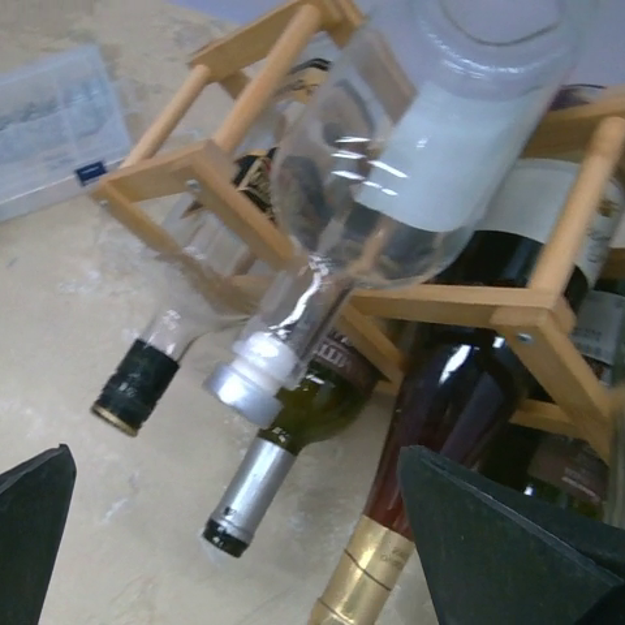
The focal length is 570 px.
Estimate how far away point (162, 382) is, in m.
0.298
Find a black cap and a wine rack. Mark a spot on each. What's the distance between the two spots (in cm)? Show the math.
Black cap: pixel (136, 384), depth ~ 29.2 cm
Wine rack: pixel (612, 129), depth ~ 24.0 cm
Gap in the image plane ~ 24.3 cm
Depth gap = 29.2 - 24.0 = 5.2 cm
Distance = sqrt(gap in the image plane**2 + depth gap**2) = sqrt(24.3**2 + 5.2**2) = 24.9 cm
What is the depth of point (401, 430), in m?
0.287
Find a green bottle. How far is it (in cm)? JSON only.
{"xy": [324, 402], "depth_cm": 34.1}
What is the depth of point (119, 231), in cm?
51.1
